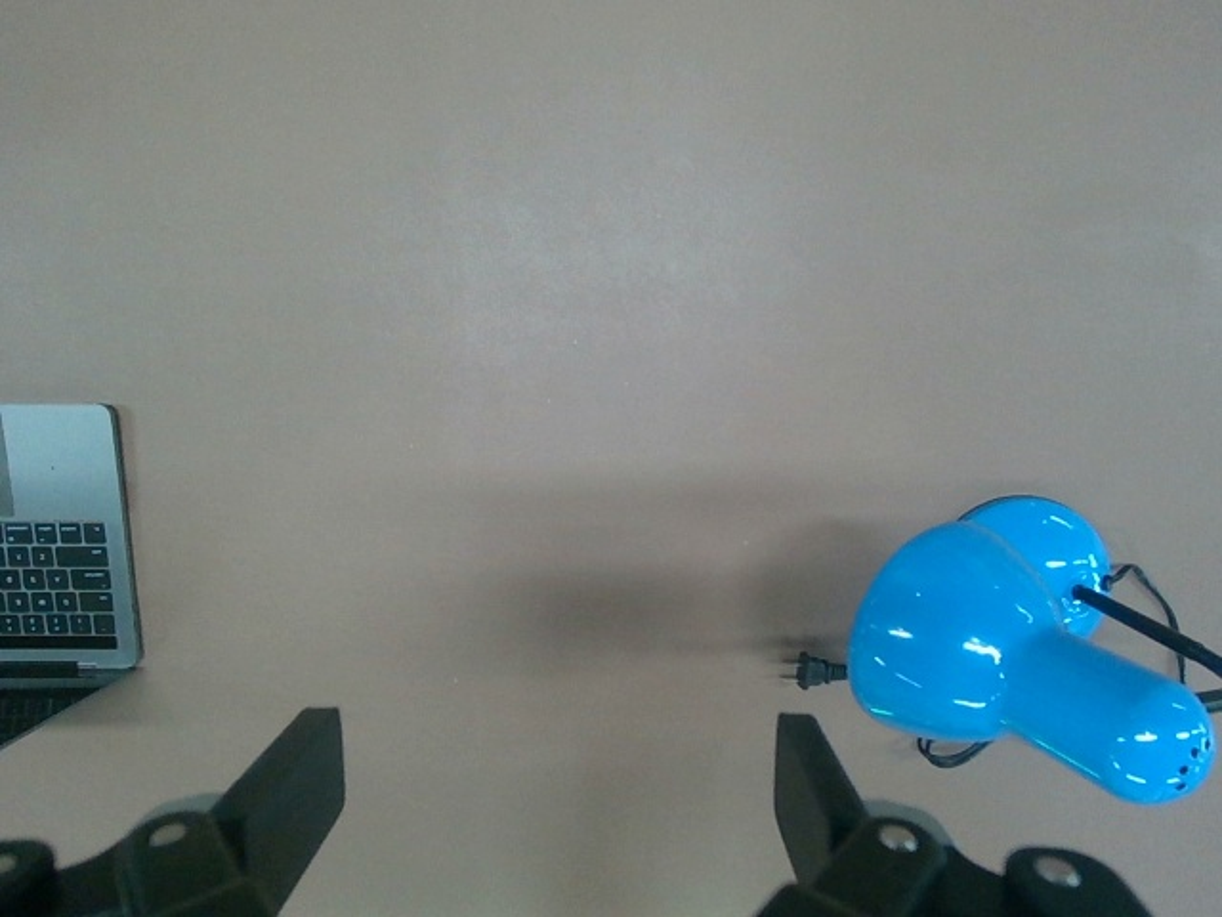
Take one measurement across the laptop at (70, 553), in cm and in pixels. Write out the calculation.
Physical size ~ 22.5 cm
Opposite edges: (70, 405), (70, 703)
Apparent size = 703 - 405 = 298 px
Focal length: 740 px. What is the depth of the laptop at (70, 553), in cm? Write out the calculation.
Distance from the camera = focal length * physical size / apparent size = 740 * 22.5 / 298 = 55.9 cm
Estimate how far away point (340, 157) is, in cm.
53.7
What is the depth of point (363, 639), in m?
0.590
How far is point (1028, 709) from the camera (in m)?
0.327
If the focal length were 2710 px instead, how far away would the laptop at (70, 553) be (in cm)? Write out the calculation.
Distance from the camera = focal length * physical size / apparent size = 2710 * 22.5 / 298 = 204.6 cm
